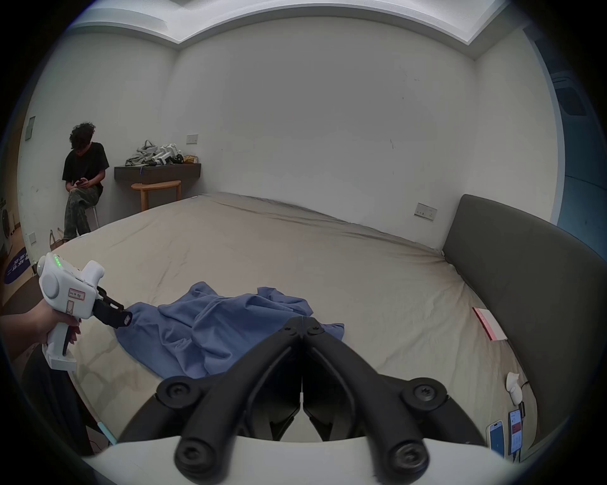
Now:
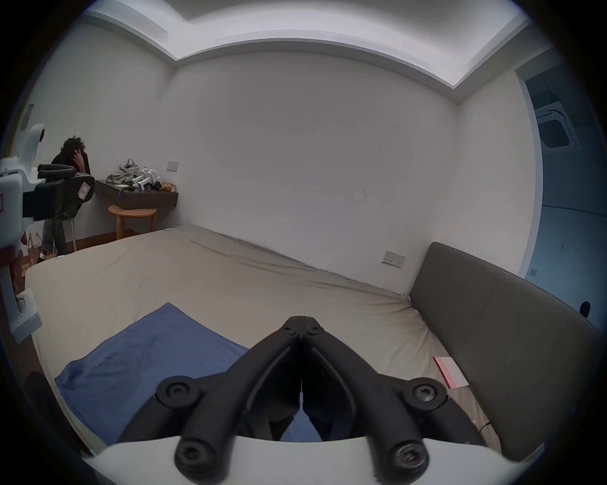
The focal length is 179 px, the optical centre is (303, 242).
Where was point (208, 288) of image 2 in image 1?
[241, 239]
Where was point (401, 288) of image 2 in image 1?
[434, 242]
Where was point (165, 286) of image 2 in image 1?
[196, 240]
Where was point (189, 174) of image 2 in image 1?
[210, 144]
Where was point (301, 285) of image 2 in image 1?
[335, 235]
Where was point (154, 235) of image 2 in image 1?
[181, 203]
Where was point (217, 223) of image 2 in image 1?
[244, 186]
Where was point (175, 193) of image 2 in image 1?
[198, 164]
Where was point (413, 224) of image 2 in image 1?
[443, 176]
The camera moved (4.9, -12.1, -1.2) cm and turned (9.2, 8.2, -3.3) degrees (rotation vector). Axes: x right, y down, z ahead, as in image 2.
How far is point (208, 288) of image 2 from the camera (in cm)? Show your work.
Match in image 1: (241, 239)
Lens distortion: too large to triangulate
Depth by eye ≈ 71.5 cm
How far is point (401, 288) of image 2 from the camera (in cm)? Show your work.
Match in image 1: (434, 242)
Lens distortion: too large to triangulate
Depth by eye ≈ 130.4 cm
